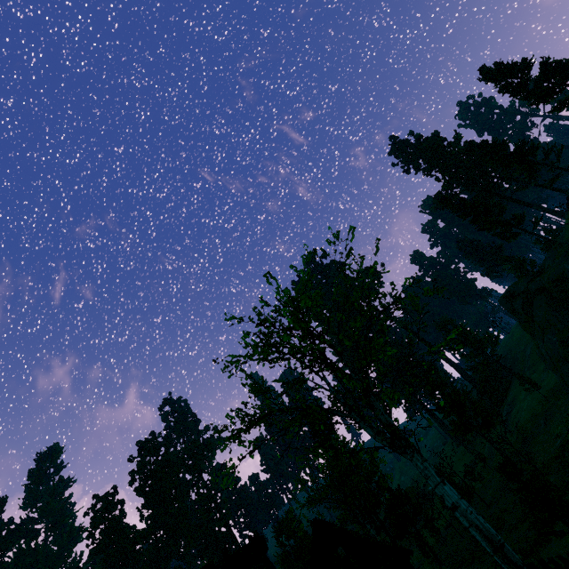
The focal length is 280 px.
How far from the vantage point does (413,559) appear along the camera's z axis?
43.2 meters

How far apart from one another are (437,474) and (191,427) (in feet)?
257

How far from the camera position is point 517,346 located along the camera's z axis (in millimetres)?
58906

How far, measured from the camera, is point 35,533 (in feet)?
229

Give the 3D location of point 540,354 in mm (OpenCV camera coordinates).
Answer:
(31024, 8471, 34531)

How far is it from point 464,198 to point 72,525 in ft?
377

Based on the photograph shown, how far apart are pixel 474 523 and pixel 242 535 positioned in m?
87.7

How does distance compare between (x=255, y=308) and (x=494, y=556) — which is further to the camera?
(x=255, y=308)

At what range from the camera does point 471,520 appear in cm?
968

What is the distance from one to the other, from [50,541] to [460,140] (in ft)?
450

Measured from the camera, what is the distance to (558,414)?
29984 millimetres

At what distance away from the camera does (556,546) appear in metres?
14.9

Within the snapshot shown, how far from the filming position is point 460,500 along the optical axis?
397 inches

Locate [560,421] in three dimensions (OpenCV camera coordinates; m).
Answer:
(26.49, 13.18, 27.30)

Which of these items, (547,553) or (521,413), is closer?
(547,553)

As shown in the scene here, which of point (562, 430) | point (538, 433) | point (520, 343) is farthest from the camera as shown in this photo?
point (520, 343)

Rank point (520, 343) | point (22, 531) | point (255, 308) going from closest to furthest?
1. point (255, 308)
2. point (520, 343)
3. point (22, 531)

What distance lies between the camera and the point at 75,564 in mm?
66750

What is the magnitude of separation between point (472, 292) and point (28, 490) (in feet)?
429

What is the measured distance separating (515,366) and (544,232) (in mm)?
26305

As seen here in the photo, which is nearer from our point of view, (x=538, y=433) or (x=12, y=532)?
(x=538, y=433)

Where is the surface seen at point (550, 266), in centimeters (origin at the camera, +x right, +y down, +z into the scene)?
(3232, -221, 3453)

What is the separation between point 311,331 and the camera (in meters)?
11.5
